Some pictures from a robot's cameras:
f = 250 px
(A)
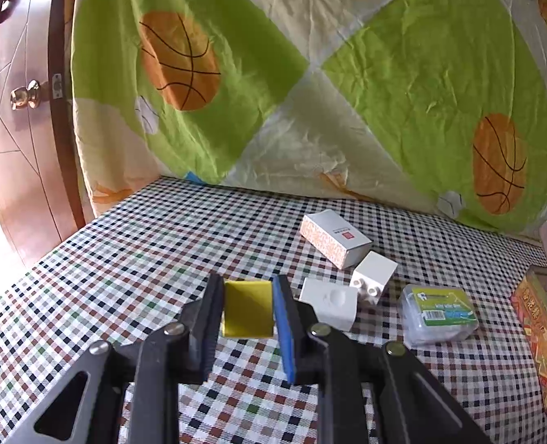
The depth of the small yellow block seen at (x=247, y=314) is 5 inches.
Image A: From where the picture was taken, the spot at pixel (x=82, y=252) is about 9 inches away.
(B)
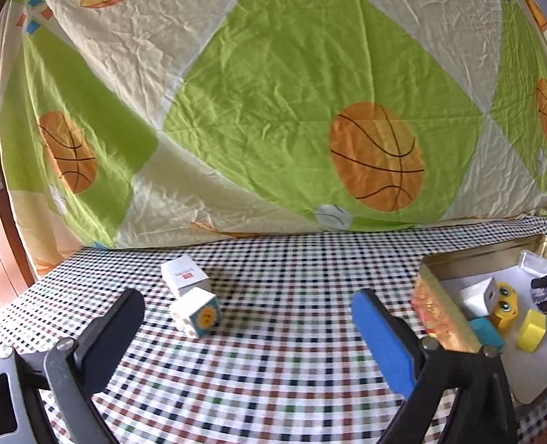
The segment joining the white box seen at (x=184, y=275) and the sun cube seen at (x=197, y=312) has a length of 3 inches.
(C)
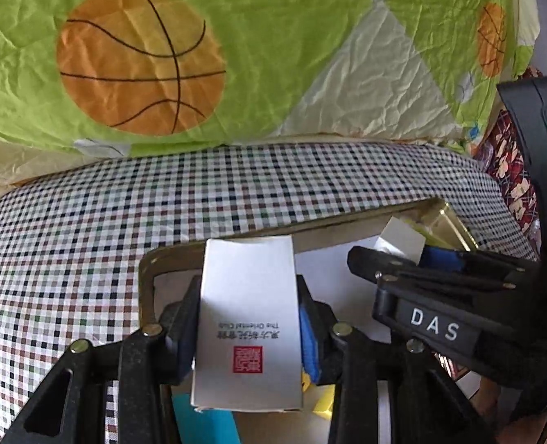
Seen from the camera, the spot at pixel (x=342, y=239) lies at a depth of 8 inches.
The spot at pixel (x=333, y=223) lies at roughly 7 inches from the camera.
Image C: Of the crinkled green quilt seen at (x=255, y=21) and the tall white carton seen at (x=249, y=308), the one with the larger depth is the crinkled green quilt.
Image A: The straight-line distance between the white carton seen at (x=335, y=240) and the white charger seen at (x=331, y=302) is 3 inches.
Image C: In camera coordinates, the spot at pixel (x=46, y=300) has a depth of 6 inches.
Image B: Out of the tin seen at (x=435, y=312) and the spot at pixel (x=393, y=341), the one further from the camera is the tin seen at (x=435, y=312).
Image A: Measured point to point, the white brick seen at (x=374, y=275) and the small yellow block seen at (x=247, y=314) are 5 inches apart.
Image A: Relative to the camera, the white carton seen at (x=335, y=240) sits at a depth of 10 inches.
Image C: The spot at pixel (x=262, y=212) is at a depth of 10 inches.
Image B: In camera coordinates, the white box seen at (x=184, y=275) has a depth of 11 inches.
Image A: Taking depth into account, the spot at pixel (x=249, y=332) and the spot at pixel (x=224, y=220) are 8 inches apart.
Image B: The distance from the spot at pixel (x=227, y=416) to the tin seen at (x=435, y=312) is 8 inches.
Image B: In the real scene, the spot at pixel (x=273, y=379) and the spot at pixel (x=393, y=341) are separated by 5 inches, point to point.
